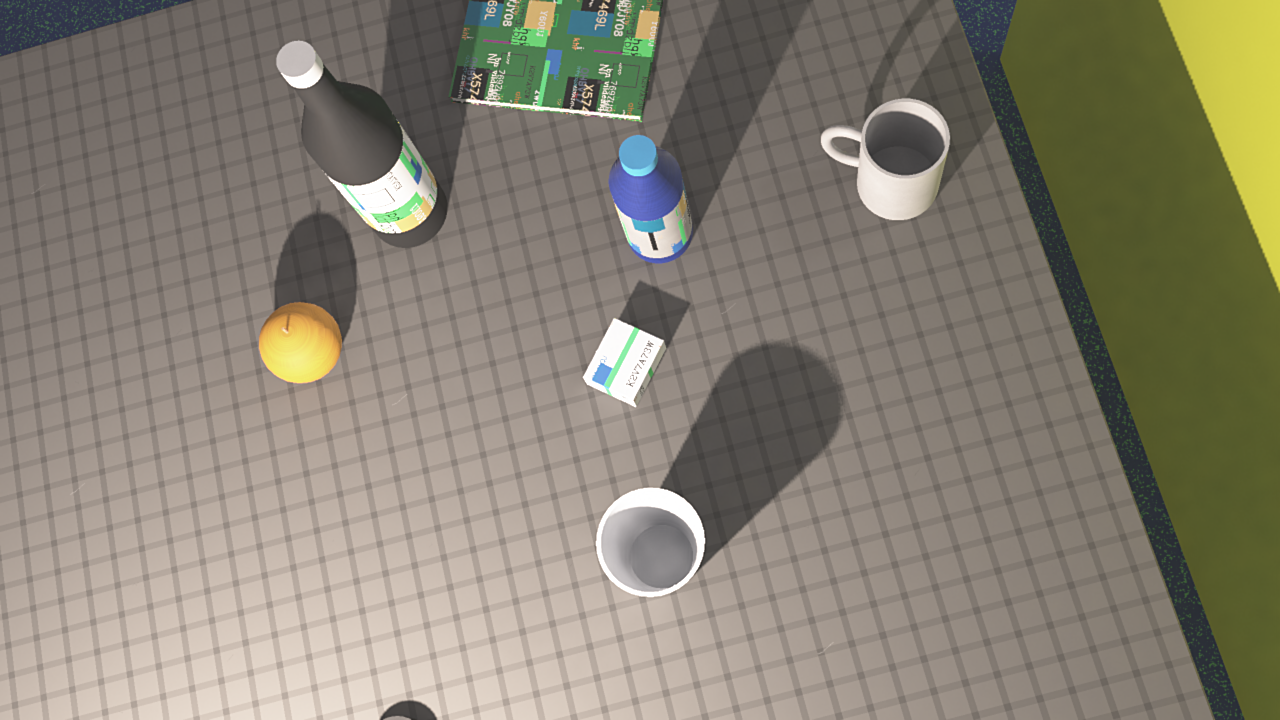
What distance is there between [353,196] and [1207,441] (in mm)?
1030

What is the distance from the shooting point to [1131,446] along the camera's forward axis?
1837 millimetres

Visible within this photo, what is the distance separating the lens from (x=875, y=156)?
4.100 feet

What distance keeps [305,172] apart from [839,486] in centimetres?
59.2

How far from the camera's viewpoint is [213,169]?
1.33m

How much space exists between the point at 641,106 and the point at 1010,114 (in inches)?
35.14

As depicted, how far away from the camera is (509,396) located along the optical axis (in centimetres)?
123.3

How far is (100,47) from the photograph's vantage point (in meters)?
1.38

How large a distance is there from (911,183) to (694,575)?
0.38 m

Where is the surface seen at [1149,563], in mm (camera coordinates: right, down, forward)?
(423, 169, 1130)

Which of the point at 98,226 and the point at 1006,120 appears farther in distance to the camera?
the point at 1006,120

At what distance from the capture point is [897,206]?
3.950 ft

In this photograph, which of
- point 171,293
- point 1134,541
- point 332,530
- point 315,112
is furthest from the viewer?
point 171,293

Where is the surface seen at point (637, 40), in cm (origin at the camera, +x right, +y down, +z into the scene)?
(-0.2, -30.6, 130.2)

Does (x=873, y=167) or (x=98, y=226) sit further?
(x=98, y=226)

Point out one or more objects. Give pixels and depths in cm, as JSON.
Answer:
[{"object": "box", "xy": [625, 362], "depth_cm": 120.1}]

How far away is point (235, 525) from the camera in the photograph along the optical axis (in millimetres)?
1230

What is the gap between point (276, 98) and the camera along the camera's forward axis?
4.404ft
